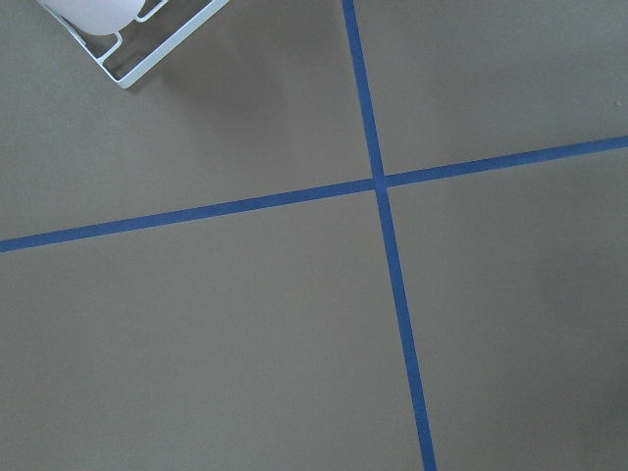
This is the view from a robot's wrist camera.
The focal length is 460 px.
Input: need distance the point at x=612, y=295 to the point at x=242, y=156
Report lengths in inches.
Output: 12.8 in.
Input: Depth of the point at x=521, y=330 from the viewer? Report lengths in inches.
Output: 14.6 in.
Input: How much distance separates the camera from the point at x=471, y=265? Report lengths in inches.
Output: 14.8 in.
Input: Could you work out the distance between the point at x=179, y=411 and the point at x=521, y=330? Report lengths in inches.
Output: 11.4 in.
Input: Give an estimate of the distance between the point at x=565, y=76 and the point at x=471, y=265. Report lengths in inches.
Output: 7.1 in.
